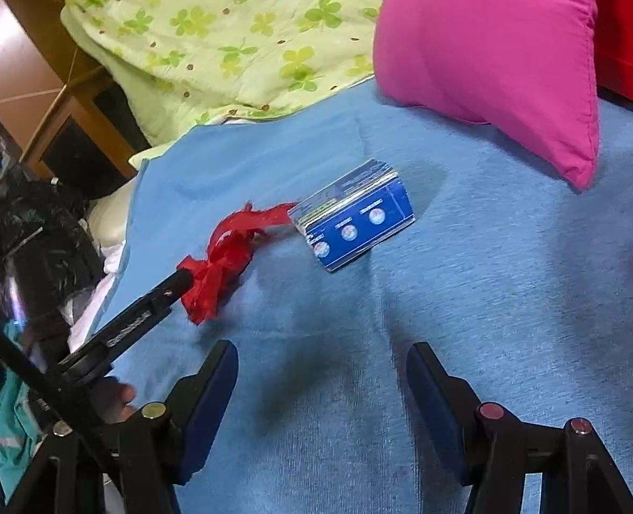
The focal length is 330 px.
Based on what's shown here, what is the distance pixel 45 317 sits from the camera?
0.150 m

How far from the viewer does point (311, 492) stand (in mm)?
157

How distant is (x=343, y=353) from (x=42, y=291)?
0.205m

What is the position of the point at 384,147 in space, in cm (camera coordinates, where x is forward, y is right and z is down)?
(34.2, 7.5, -12.0)

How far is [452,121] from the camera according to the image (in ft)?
1.014

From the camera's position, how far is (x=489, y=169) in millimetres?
240

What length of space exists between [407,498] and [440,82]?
0.330 m

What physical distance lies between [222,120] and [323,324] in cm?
58.4

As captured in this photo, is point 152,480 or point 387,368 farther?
point 387,368

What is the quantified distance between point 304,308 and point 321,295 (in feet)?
0.056

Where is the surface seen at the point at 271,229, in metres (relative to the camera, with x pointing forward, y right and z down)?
(0.362, -0.050, -0.030)

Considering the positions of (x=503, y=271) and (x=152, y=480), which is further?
(x=503, y=271)

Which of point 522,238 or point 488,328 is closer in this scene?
point 488,328

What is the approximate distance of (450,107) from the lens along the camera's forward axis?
0.285 m

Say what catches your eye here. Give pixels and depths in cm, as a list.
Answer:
- torn blue box [356, 215]: 24.2 cm

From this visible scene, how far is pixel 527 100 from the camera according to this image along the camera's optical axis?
0.185m

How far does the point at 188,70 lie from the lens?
712mm

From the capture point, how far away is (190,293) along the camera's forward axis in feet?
1.050
